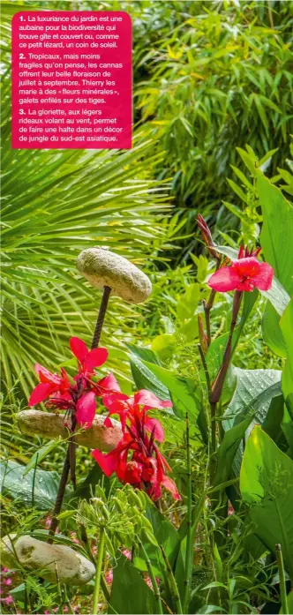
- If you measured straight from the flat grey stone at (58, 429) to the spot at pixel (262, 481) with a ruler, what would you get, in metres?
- Roughly 0.3 metres in a straight line.
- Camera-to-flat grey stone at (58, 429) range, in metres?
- Around 1.8 metres.
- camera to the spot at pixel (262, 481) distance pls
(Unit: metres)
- I'd estimate 1.6 metres.
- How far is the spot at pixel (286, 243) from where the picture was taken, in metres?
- That's 1.9 metres.
